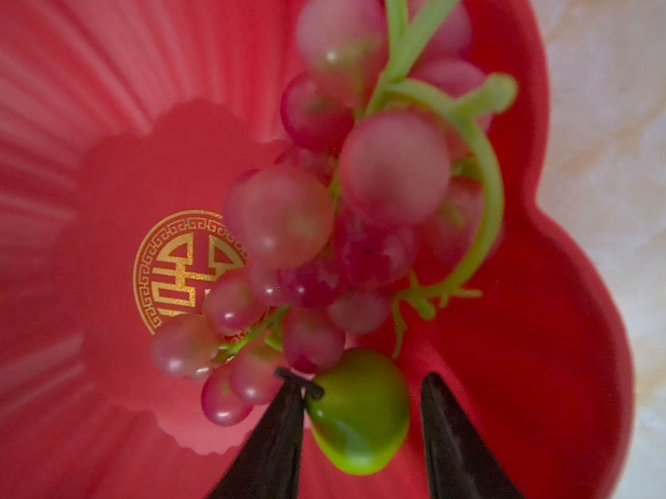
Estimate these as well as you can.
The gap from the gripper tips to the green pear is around 0.006 m.
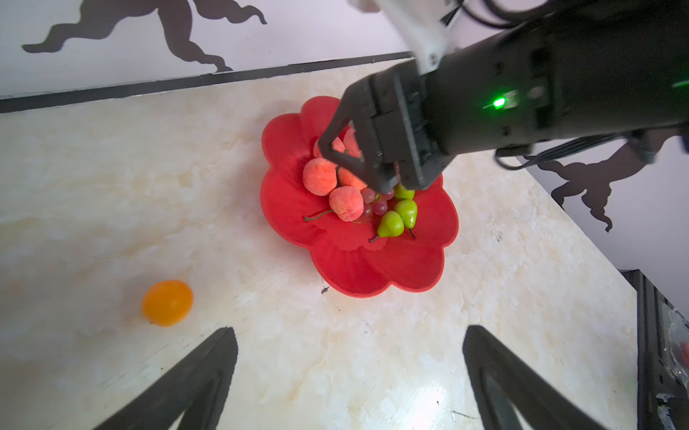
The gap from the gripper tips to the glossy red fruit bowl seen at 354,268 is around 0.168 m.
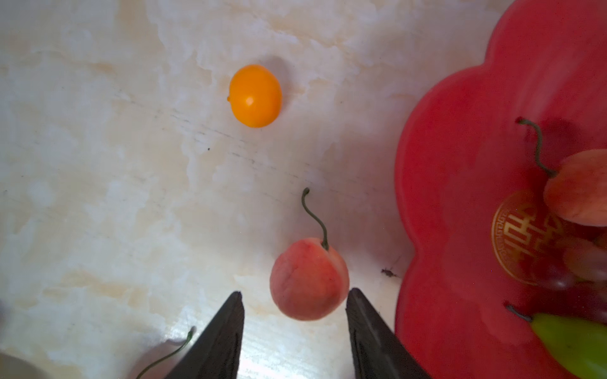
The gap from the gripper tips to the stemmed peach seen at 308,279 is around 0.012 m.
